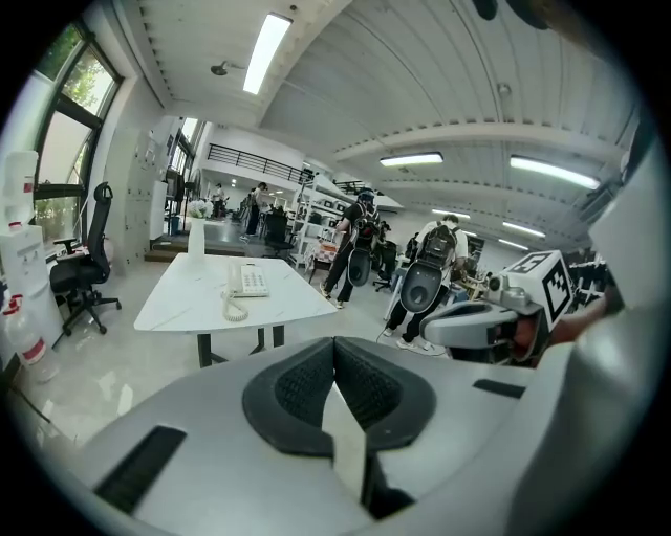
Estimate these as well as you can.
<question>How much further away from here is the surface at [402, 161] than the surface at [306, 293]?</question>
<answer>1.66 m</answer>
<question>How much further away from here is the surface at [371, 302] than the surface at [373, 319]?</question>
<answer>0.57 m</answer>
<question>How much further away from here is the surface at [280, 217] than the surface at [388, 132]?</question>
<answer>1.19 m</answer>
<question>What's the as-the-crow-flies distance from the surface at [280, 217] to the surface at [373, 319]?</question>
<answer>2.83 m</answer>
<question>What's the spatial distance between the surface at [315, 246] and the surface at [388, 132]?</question>
<answer>2.40 m</answer>
<question>What distance is the surface at [315, 246] from the camera at?</question>
<answer>2.71 m</answer>
<question>How far is the surface at [306, 293] from the surface at [371, 302]?</question>
<answer>2.18 m</answer>
